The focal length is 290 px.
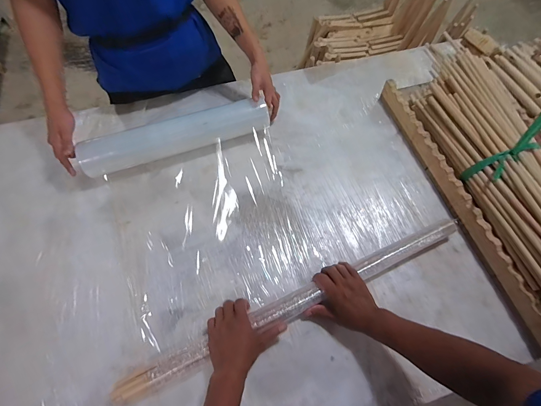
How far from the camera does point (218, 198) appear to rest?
2.536 ft

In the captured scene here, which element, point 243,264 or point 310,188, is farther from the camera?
point 310,188

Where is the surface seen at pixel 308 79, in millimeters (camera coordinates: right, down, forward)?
(135, -441, 1021)

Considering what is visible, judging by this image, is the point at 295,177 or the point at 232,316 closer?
the point at 232,316

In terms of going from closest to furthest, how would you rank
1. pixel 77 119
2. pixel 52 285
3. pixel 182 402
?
1. pixel 182 402
2. pixel 52 285
3. pixel 77 119

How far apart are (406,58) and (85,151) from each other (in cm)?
107.4

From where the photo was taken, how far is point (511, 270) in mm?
634

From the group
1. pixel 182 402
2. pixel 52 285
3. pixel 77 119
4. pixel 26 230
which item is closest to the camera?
pixel 182 402

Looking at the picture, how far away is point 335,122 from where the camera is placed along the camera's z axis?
0.897m

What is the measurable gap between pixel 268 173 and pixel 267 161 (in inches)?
1.39

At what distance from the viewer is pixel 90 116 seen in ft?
3.043

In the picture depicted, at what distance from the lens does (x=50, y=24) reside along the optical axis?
70.3cm

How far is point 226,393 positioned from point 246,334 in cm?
10.6

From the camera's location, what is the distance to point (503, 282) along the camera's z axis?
657mm

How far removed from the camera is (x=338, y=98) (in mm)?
939

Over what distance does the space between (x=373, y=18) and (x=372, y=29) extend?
3.89 inches

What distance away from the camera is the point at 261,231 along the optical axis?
0.755 m

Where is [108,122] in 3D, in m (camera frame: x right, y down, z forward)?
(-0.490, -0.246, 0.906)

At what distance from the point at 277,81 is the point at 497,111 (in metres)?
0.659

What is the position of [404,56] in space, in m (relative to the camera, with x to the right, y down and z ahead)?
(0.494, -0.537, 1.033)

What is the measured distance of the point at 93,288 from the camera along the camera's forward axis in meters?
0.694

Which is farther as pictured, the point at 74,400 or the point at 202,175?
the point at 202,175

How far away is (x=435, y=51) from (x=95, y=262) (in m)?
1.287
